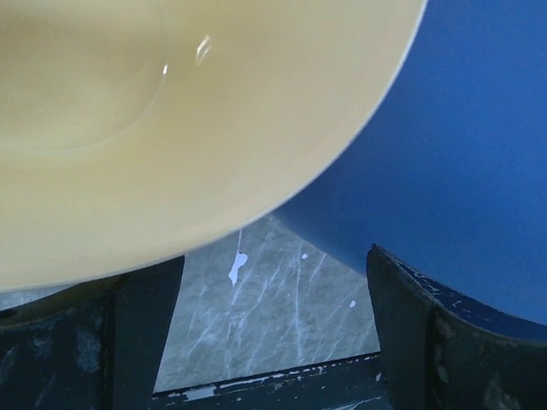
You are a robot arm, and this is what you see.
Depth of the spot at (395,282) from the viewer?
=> 108 millimetres.
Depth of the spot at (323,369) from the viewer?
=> 454 millimetres.
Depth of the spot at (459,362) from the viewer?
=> 67 millimetres.
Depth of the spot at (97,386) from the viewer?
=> 85 millimetres.
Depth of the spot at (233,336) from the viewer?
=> 383 millimetres.
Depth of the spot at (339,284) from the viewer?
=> 452 millimetres.
